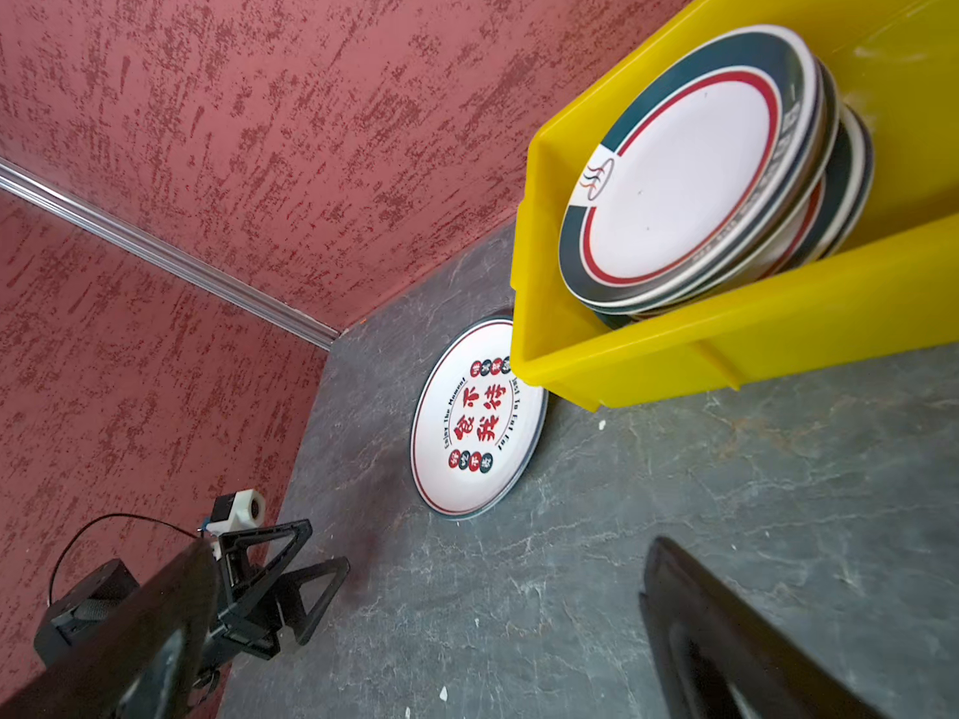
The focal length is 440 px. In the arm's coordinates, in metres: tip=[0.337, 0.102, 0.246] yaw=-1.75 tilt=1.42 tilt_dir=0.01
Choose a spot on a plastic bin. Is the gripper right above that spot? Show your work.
Plastic bin: pixel (925, 23)
Spot straight below the gripper: (833, 706)
Gap right in the image ~ 0.239 m
Gap up in the image ~ 0.271 m
Image right, in the arm's axes = (cos(yaw), sin(yaw)) = (cos(-1.75), sin(-1.75)) = (-0.178, -0.984)
Image up, in the arm's axes = (-sin(yaw), cos(yaw)) = (0.984, -0.178)
Move = gap right * image right + gap up * image up = 0.239 * (-0.178, -0.984) + 0.271 * (0.984, -0.178) = (0.224, -0.283) m
New position = tip + move = (0.337, 0.102) + (0.224, -0.283) = (0.561, -0.181) m
Distance to move = sqrt(0.224**2 + (-0.283)**2) = 0.361 m
Lined up (within 0.02 m)? 0.361 >= 0.02, so no
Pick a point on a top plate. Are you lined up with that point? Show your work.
Top plate: pixel (683, 185)
Spot straight below the gripper: (833, 706)
Gap right in the image ~ 0.090 m, after correcting for the viewing angle (in raw pixels, the point is left of the landing spot)
Gap up in the image ~ 0.232 m
Image right, in the arm's axes = (cos(yaw), sin(yaw)) = (cos(-1.75), sin(-1.75)) = (-0.178, -0.984)
Image up, in the arm's axes = (-sin(yaw), cos(yaw)) = (0.984, -0.178)
Move = gap right * image right + gap up * image up = 0.090 * (-0.178, -0.984) + 0.232 * (0.984, -0.178) = (0.212, -0.130) m
New position = tip + move = (0.337, 0.102) + (0.212, -0.130) = (0.549, -0.028) m
Distance to move = sqrt(0.212**2 + (-0.130)**2) = 0.249 m
Lined up (within 0.02 m)? 0.249 >= 0.02, so no
